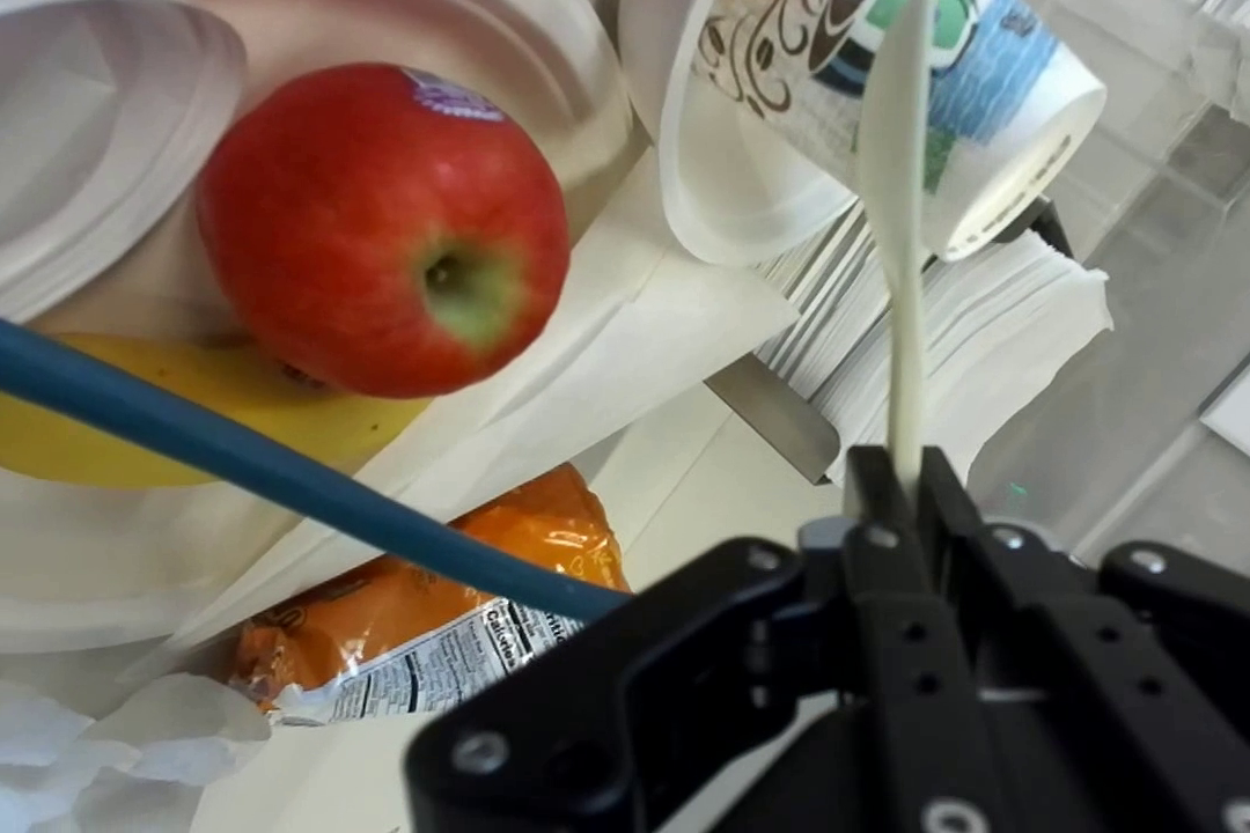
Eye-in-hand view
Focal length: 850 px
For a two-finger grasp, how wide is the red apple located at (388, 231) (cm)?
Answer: 7 centimeters
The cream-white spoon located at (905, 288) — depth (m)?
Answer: 0.15 meters
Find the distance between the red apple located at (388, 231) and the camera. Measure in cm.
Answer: 16 centimeters
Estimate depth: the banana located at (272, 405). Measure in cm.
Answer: 21 centimeters
